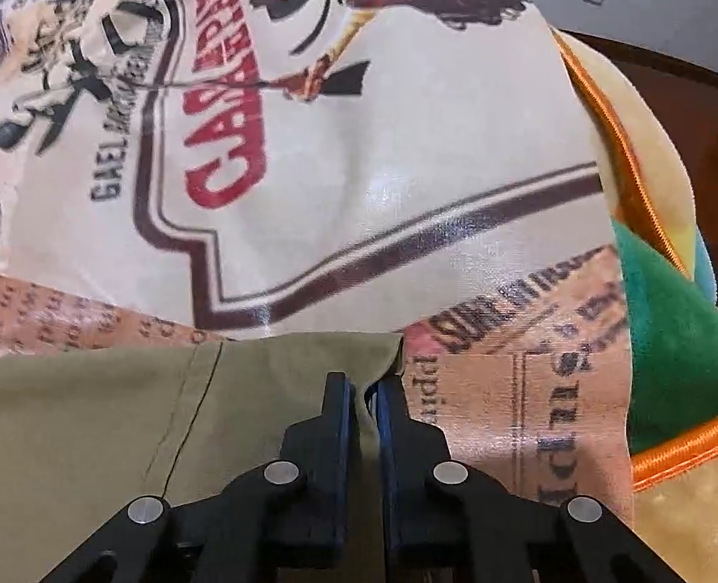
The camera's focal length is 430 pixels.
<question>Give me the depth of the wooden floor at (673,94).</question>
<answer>Close to 117.8 centimeters.</answer>
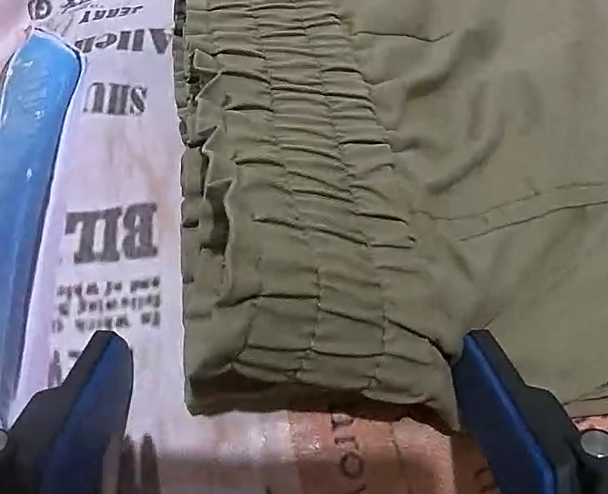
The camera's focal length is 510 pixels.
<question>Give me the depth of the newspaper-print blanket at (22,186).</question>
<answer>Close to 15.6 centimeters.</answer>
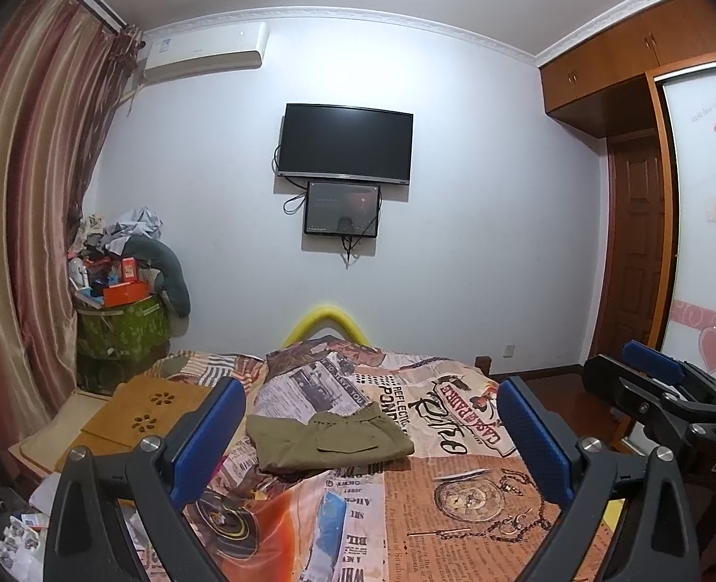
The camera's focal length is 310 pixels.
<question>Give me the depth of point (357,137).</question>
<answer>Close to 154.9 centimeters.</answer>
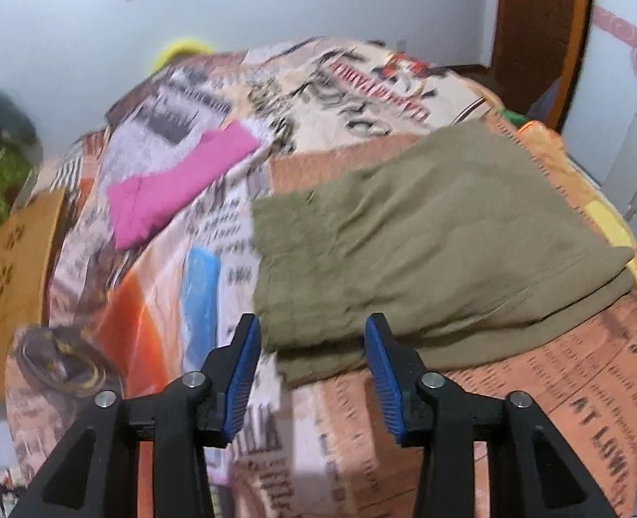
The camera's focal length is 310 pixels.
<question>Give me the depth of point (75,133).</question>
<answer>Close to 109.2 centimeters.</answer>
